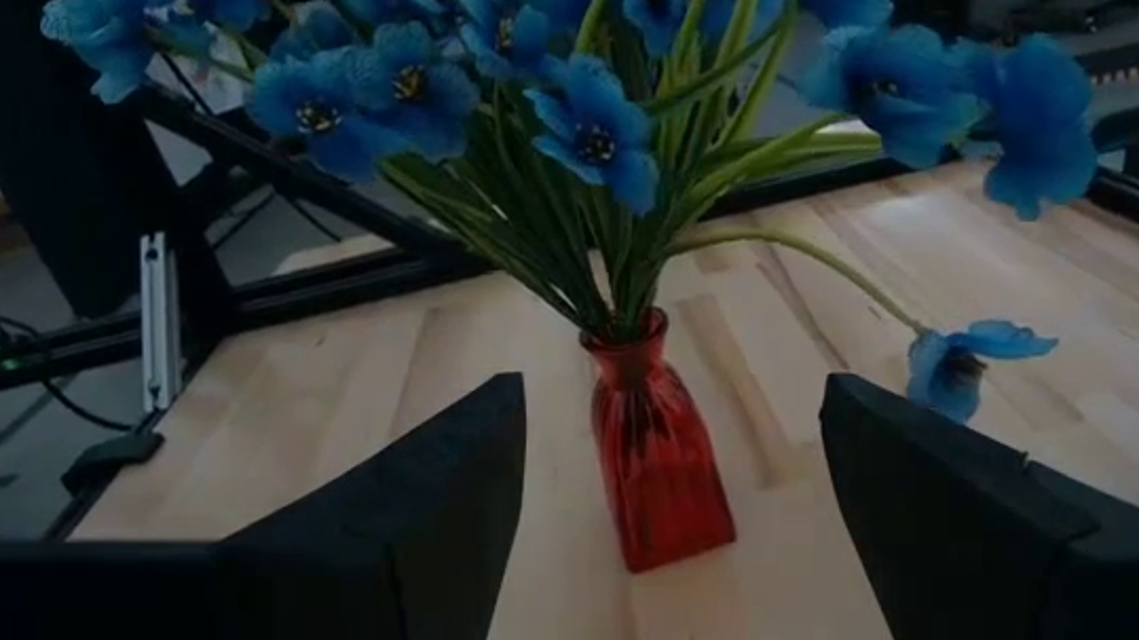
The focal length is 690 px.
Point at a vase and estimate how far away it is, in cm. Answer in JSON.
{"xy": [660, 472], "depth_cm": 28.8}
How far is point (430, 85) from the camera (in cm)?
16.3
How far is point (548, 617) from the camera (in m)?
0.293
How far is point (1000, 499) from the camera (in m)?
0.067
